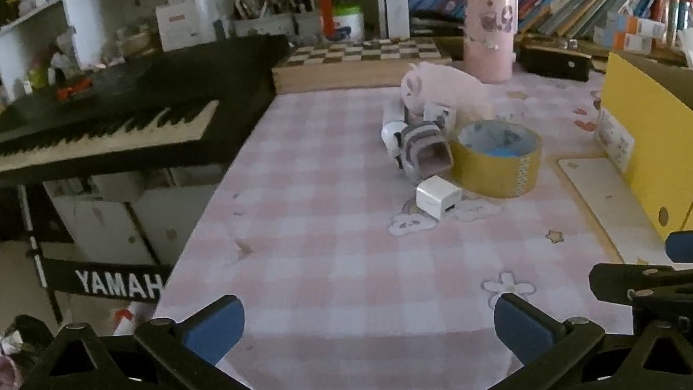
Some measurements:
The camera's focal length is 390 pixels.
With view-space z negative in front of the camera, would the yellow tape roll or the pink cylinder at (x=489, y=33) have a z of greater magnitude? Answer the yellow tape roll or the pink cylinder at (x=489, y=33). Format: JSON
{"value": "the pink cylinder"}

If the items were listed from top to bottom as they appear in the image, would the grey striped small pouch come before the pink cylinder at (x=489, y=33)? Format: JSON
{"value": "no"}

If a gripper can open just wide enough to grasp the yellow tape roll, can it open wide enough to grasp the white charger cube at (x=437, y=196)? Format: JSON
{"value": "yes"}

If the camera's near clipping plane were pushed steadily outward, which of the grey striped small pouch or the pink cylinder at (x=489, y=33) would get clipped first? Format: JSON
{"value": "the grey striped small pouch"}

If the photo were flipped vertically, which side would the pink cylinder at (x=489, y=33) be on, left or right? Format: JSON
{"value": "right"}

